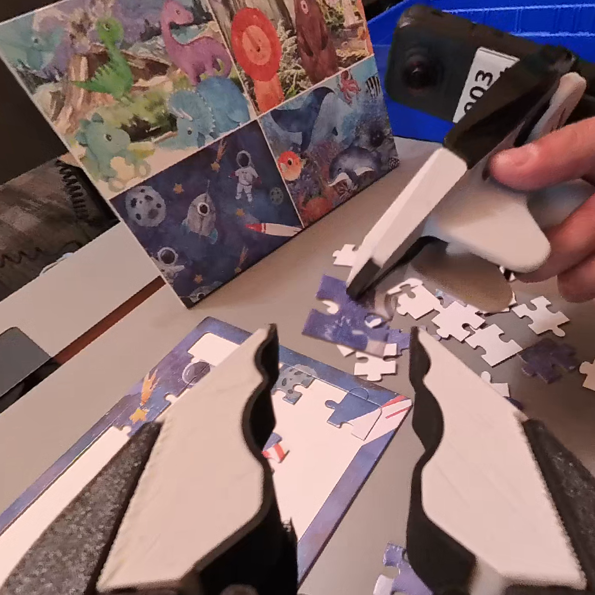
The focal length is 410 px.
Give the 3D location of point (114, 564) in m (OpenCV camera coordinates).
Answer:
(-0.028, 0.042, 0.061)

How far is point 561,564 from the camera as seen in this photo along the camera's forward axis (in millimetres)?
52

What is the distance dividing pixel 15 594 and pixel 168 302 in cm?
38.8

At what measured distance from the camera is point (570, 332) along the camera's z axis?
0.271m

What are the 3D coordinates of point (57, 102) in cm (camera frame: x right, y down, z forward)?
(-16.2, -12.8, 34.2)

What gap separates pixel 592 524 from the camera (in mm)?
58

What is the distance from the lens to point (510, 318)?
29.6 centimetres

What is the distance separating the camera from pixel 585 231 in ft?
0.554

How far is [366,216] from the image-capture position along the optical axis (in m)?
0.452

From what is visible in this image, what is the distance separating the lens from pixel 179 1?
0.368 metres

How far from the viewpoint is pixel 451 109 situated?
25.4cm

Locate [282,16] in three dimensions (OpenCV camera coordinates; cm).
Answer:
(-0.6, -23.3, 41.0)

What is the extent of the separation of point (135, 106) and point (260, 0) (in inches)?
5.51

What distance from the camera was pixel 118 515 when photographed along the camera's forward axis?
7.0cm
